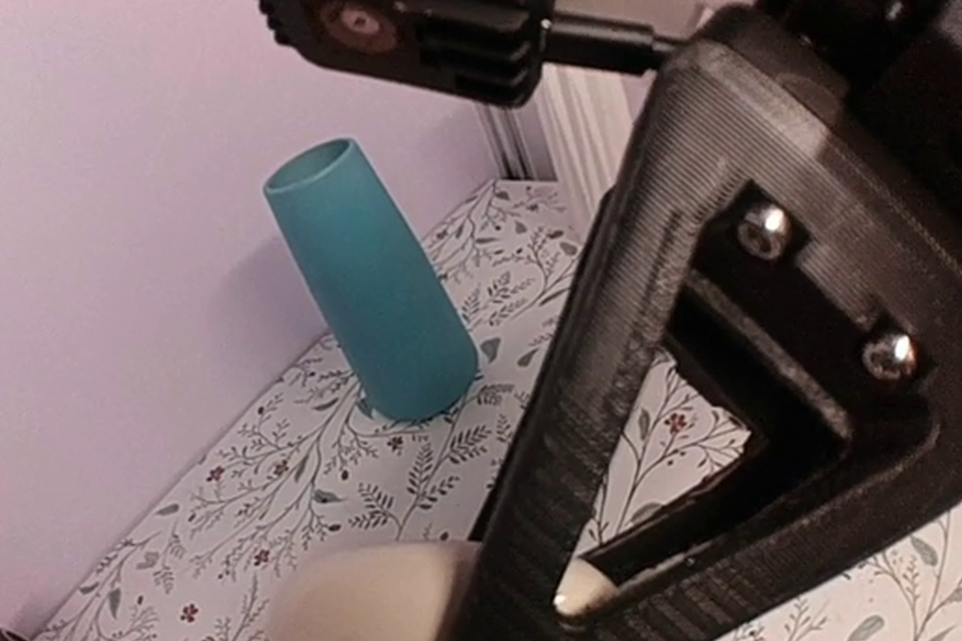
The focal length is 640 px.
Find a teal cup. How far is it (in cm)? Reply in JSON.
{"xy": [383, 301], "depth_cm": 43.9}
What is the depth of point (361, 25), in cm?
10.1
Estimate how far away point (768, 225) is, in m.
0.06
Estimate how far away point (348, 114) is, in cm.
62.4
